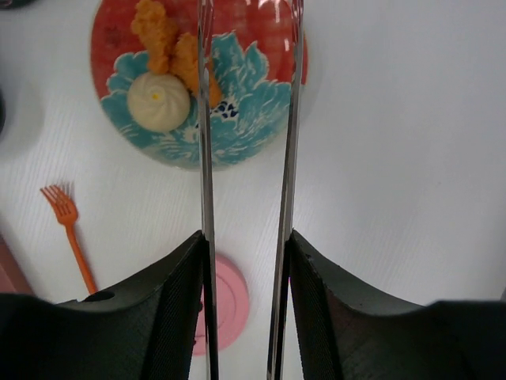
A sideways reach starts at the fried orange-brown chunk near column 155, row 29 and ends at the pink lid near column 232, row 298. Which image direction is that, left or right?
Right.

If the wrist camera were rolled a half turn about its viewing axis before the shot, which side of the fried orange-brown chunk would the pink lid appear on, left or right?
Left.

